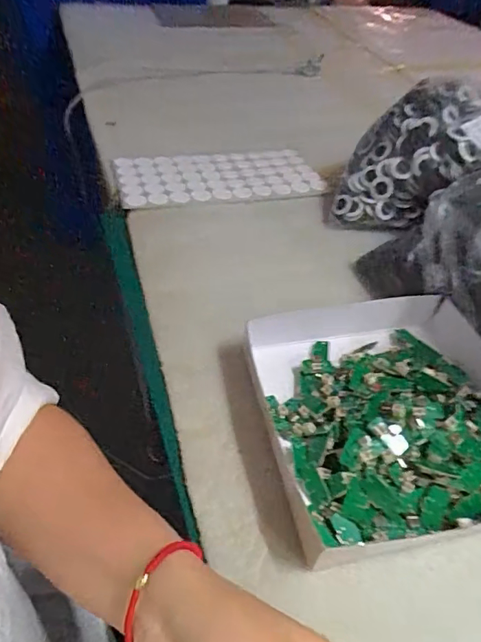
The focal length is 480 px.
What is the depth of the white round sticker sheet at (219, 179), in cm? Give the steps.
Endpoints: (116, 184), (319, 174)
Physical size: about 29.1 cm
Size in pixels = sqrt((319 - 116)^2 + (184 - 174)^2) = 203 px
Depth = focal length * physical size / size in pixels = 480 * 29.1 / 203 = 68.8 cm
